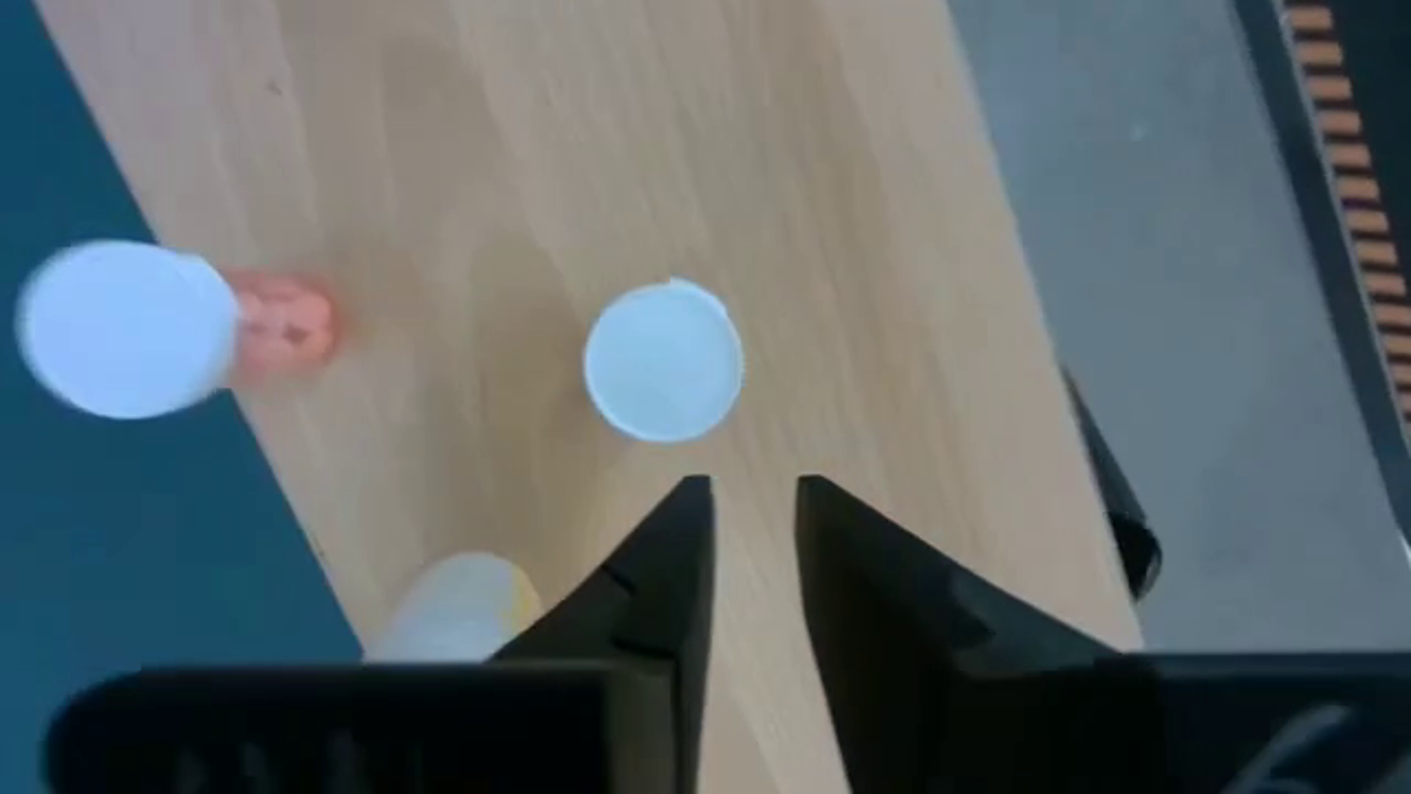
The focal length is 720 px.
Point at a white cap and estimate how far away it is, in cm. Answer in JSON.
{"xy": [128, 309], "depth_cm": 10.4}
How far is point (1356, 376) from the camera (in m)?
1.25
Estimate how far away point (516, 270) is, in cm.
17.0
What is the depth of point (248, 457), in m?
0.17
